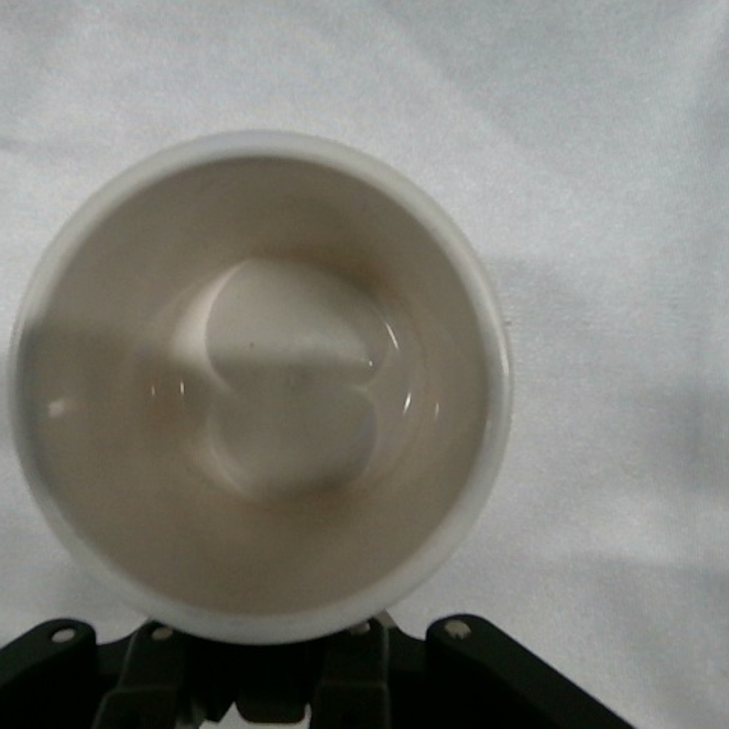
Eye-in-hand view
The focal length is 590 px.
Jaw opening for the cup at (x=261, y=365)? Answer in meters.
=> 0.115 meters
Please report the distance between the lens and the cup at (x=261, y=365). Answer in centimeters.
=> 17.4 centimeters
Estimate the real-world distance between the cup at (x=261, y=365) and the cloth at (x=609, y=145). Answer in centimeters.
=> 13.0 centimeters
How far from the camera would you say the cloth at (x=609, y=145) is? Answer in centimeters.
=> 18.5 centimeters
